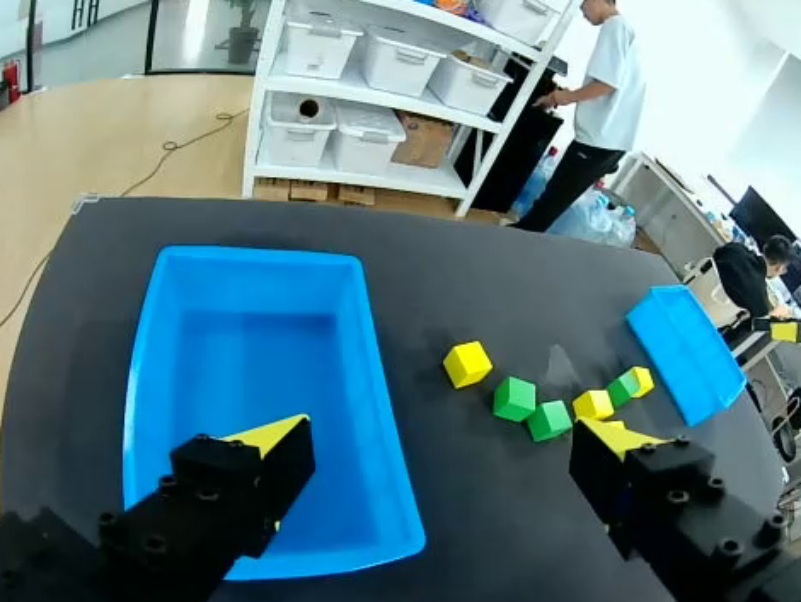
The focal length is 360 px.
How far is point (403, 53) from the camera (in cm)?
115.1
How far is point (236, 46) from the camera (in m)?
2.052
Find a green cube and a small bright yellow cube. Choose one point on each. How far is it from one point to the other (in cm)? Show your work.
Green cube: at (513, 401), depth ~ 31.2 cm
Small bright yellow cube: at (646, 381), depth ~ 40.9 cm
Gap across the image ~ 20.6 cm
Depth gap = 40.9 - 31.2 = 9.7 cm
Distance = sqrt(gap across the image**2 + depth gap**2) = sqrt(20.6**2 + 9.7**2) = 22.8 cm
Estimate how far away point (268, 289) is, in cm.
27.7
